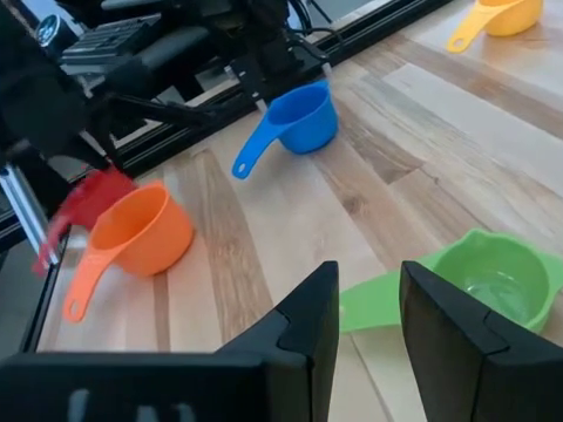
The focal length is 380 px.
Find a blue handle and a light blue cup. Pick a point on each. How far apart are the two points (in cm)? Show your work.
Blue handle: at (268, 130), depth ≈ 39.9 cm
Light blue cup: at (299, 122), depth ≈ 39.0 cm
Offset across the image ≈ 3.5 cm
Depth offset = 39.9 - 39.0 = 0.9 cm
Total distance = √(offset across the image² + depth offset²) = √(3.5² + 0.9²) = 3.6 cm
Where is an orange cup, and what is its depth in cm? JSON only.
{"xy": [140, 251], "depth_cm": 33.5}
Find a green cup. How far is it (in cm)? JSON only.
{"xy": [495, 267], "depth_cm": 23.1}
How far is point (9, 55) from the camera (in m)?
0.31
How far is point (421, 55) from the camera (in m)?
0.49
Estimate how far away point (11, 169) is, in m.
0.47
